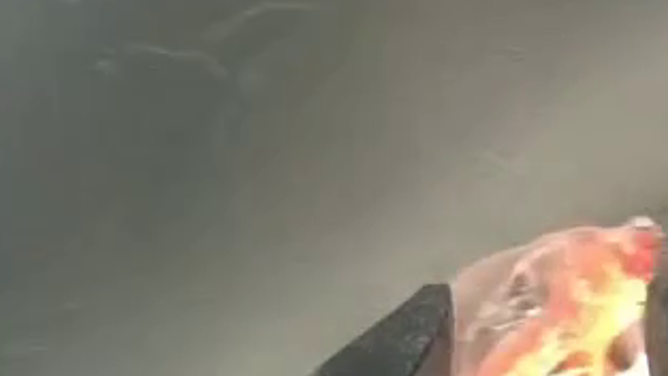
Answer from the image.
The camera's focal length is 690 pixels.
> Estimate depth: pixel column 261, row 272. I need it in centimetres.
16.6
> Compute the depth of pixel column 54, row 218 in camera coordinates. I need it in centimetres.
18.5
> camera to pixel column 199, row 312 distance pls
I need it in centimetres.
16.9
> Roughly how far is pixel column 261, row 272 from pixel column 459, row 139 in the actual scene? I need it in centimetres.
5.5
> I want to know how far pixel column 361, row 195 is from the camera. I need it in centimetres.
16.1
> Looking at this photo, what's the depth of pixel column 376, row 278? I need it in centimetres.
15.7
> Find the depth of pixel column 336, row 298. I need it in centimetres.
15.9
